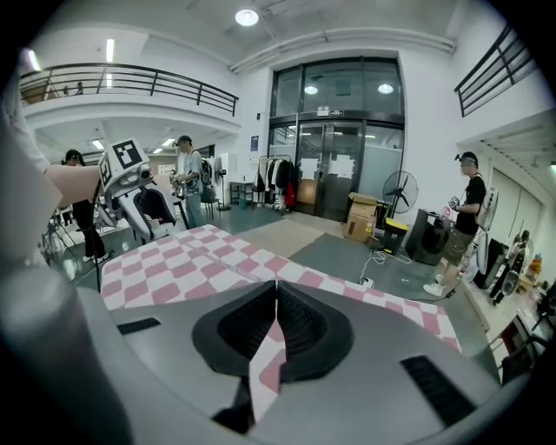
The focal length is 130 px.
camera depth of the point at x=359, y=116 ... 2.21 metres
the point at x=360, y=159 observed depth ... 2.53 metres
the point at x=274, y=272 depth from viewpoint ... 0.43 metres
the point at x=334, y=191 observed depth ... 3.04 metres
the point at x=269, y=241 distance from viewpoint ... 2.15 metres
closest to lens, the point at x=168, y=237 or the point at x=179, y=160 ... The point at x=168, y=237
